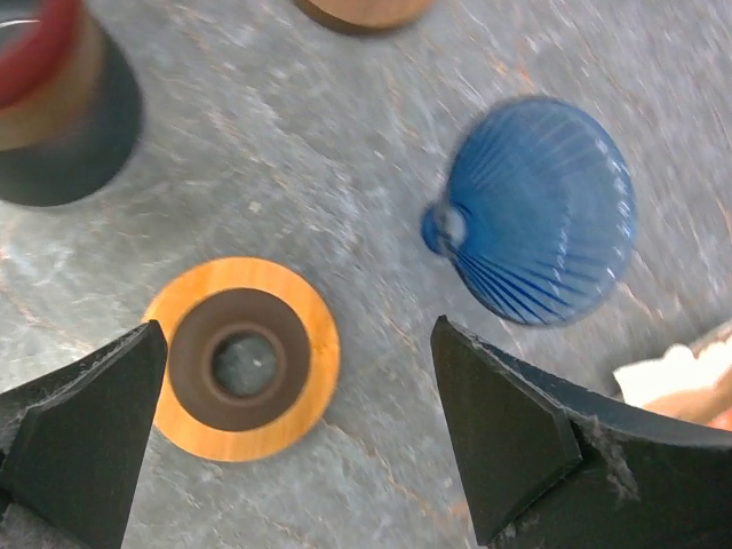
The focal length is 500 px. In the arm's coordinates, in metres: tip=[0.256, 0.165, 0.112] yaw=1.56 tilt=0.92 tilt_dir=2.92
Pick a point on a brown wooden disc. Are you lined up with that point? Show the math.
Brown wooden disc: at (239, 294)
Where the gripper would land if lowered vertically: (250, 312)
Offset right in the picture ≈ -0.005 m
Offset up in the picture ≈ 0.009 m
Picture right, in the arm's axes = (cos(yaw), sin(yaw)) = (cos(1.56), sin(1.56)) = (0.011, 1.000)
Picture up, in the arm's axes = (-sin(yaw), cos(yaw)) = (-1.000, 0.011)
Move = offset right * picture right + offset up * picture up = -0.005 * (0.011, 1.000) + 0.009 * (-1.000, 0.011) = (-0.009, -0.005) m
New position = tip + move = (0.256, 0.165) + (-0.009, -0.005) = (0.247, 0.160) m
Length of the move = sqrt((-0.009)^2 + (-0.005)^2) = 0.010 m
Lined up (within 0.02 m)? 0.010 < 0.02, so yes
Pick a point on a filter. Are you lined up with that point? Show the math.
Filter: at (528, 222)
Where the gripper would land if lowered vertically: (250, 312)
Offset right in the picture ≈ 0.136 m
Offset up in the picture ≈ 0.043 m
Picture right, in the arm's axes = (cos(yaw), sin(yaw)) = (cos(1.56), sin(1.56)) = (0.011, 1.000)
Picture up, in the arm's axes = (-sin(yaw), cos(yaw)) = (-1.000, 0.011)
Move = offset right * picture right + offset up * picture up = 0.136 * (0.011, 1.000) + 0.043 * (-1.000, 0.011) = (-0.042, 0.136) m
New position = tip + move = (0.256, 0.165) + (-0.042, 0.136) = (0.214, 0.301) m
Length of the move = sqrt((-0.042)^2 + 0.136^2) = 0.142 m
Lined up (within 0.02 m)? 0.142 >= 0.02, so no
